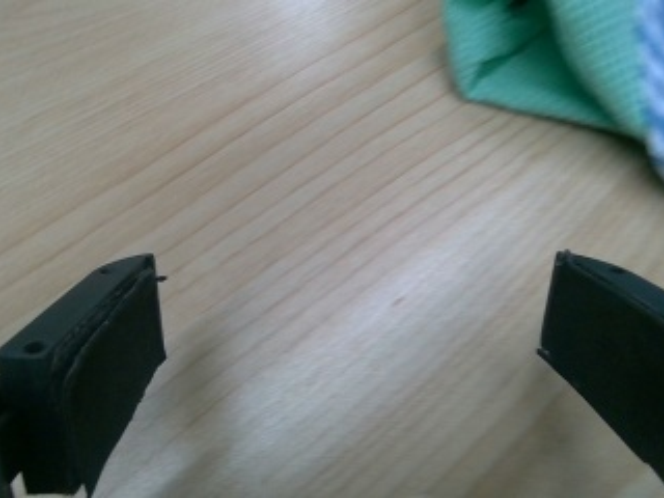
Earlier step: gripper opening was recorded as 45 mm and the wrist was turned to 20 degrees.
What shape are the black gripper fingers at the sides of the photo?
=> They are blocky and angular, with flat faces.
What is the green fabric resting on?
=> The green fabric is resting on the pale wood surface.
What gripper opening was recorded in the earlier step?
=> The recorded gripper opening was 45 mm.
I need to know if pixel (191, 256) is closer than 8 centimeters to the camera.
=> No.
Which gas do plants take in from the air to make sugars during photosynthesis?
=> Plants take in carbon dioxide to make sugars during photosynthesis.
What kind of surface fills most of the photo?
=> A light wooden surface
